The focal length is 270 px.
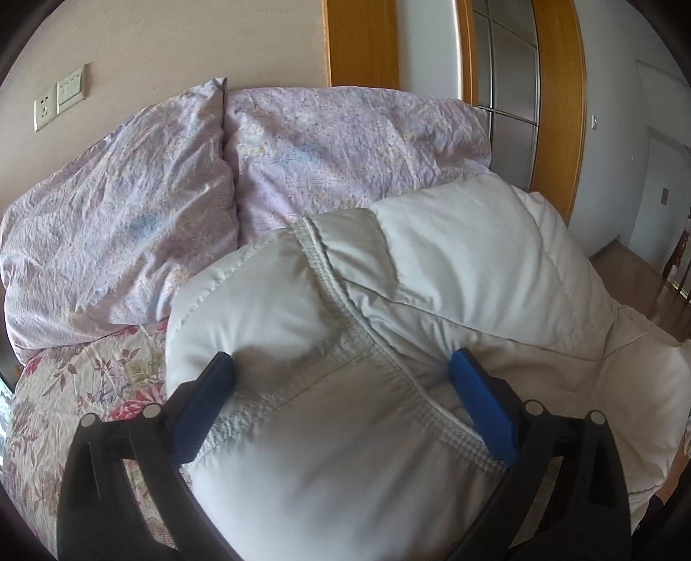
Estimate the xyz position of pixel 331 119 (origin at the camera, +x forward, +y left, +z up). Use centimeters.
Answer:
(36.3, 2.0, 25.7)

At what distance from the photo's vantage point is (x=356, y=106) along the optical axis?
1.212 feet

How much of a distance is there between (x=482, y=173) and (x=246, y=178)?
1.514 ft

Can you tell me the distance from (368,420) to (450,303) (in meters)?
0.061

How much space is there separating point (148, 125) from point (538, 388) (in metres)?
0.535

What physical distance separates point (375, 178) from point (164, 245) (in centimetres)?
32.2

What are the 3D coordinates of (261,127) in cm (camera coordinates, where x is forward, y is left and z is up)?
(33.4, 12.3, 23.0)

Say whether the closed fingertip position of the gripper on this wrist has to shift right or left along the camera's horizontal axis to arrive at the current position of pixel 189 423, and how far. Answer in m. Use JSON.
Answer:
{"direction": "left", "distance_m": 0.049}

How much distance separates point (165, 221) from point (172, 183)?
0.181 feet

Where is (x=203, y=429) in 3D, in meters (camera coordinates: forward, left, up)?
(0.071, 0.048, -0.051)

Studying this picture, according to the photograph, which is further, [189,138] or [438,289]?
[189,138]

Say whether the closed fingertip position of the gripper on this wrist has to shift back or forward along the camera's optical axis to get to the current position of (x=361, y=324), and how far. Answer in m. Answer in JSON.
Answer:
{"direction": "back", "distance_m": 0.026}

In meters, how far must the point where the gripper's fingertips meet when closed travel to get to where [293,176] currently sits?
0.310

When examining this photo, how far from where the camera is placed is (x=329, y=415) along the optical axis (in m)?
0.084

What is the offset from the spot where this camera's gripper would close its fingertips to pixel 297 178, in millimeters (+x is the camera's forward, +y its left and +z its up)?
(235, 69, 187)

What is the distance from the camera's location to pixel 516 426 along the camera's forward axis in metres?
0.057

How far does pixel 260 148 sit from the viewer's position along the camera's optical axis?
13.28 inches

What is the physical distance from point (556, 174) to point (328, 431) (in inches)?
64.36

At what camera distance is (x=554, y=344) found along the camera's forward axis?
103mm

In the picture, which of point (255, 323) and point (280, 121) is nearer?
point (255, 323)

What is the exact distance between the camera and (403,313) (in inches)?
4.22

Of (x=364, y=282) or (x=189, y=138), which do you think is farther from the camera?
(x=189, y=138)

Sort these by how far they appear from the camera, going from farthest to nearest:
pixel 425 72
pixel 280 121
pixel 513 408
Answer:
pixel 425 72, pixel 280 121, pixel 513 408

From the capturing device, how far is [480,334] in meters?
0.110

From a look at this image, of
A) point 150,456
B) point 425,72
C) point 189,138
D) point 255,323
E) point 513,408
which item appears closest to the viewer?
point 150,456

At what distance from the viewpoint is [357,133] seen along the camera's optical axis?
1.212ft

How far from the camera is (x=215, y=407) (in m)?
0.081
